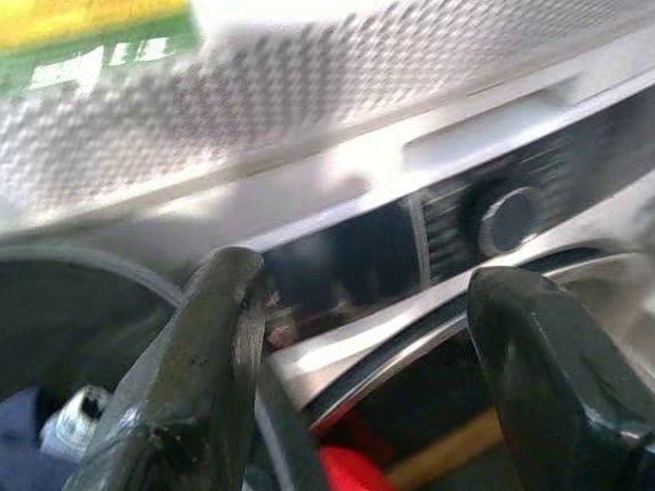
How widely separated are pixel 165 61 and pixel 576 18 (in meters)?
0.197

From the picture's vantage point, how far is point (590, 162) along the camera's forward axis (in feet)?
1.129

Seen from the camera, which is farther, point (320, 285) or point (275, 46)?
point (320, 285)

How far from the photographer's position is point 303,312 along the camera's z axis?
1.006 feet

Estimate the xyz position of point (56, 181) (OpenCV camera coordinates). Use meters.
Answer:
(-0.105, -0.025, 0.179)

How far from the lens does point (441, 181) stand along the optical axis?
29.3cm

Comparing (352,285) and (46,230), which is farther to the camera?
(352,285)

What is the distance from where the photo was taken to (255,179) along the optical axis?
9.05 inches

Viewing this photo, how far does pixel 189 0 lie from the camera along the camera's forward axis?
130mm

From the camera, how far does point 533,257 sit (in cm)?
37.9

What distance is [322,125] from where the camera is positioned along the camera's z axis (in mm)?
215

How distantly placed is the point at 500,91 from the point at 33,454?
31.0 cm

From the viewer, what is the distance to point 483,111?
262 millimetres

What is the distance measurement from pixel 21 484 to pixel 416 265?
9.94 inches

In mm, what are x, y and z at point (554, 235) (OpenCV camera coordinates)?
(182, -8, 375)

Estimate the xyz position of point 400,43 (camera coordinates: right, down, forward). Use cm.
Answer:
(3.0, -8.3, 18.8)

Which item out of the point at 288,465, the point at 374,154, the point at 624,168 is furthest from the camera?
the point at 624,168

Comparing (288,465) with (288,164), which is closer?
(288,465)

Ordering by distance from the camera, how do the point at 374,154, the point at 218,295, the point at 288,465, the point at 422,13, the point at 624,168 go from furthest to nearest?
the point at 624,168 → the point at 374,154 → the point at 422,13 → the point at 288,465 → the point at 218,295

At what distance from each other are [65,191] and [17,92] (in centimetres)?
5.6

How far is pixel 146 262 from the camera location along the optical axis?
0.675 ft

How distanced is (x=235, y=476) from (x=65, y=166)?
0.489ft

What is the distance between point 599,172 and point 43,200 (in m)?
0.368
